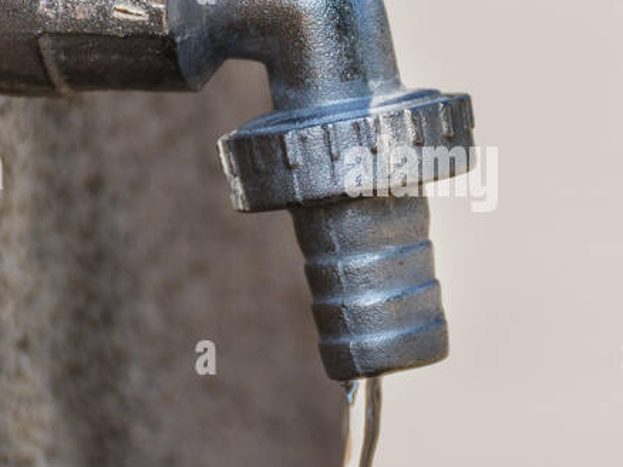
Q: Longest side of the knurled collar nut — how long (centimetres)?
A: 3
Q: How far back from the lens is the knurled collar nut (centimetres)?
A: 37
Q: Tell me how far into the scene the ribbed hose nozzle sits, measured from the camera. (Unit: centimetres)
A: 38
Q: Does the ribbed hose nozzle measure less than 3 cm from side to side? Write 1 for yes and 0 for no.
A: 1
